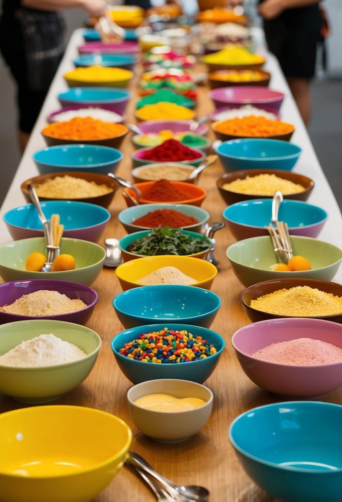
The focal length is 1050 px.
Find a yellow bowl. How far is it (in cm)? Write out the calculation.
Location: (167, 260)
Opposite edges: (116, 271), (216, 269)
Size in pixels = √((216 − 116)² + (271 − 269)²) = 100 px
Actual size ≈ 19.1 cm
Distance = focal length × actual size ÷ size in pixels = 1050 × 19.1 ÷ 100 = 200.6 cm
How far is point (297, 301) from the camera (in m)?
1.83
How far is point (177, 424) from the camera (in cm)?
157.6
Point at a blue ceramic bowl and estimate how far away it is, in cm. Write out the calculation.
Location: (166, 369)
Opposite edges: (114, 357), (221, 355)
Size in pixels = √((221 − 114)² + (357 − 355)²) = 107 px
Actual size ≈ 17.0 cm
Distance = focal length × actual size ÷ size in pixels = 1050 × 17.0 ÷ 107 = 166.8 cm
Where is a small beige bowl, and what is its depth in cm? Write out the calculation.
Location: (170, 420)
Opposite edges: (130, 410), (212, 408)
Size in pixels = √((212 − 130)² + (410 − 408)²) = 82 px
Actual size ≈ 12.5 cm
Distance = focal length × actual size ÷ size in pixels = 1050 × 12.5 ÷ 82 = 160.1 cm
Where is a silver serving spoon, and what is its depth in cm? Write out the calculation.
Location: (44, 228)
Opposite edges: (30, 183), (50, 271)
Size in pixels = √((50 − 30)² + (271 − 183)²) = 90 px
Actual size ≈ 18.1 cm
Distance = focal length × actual size ÷ size in pixels = 1050 × 18.1 ÷ 90 = 211.2 cm
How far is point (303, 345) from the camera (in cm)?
168.4
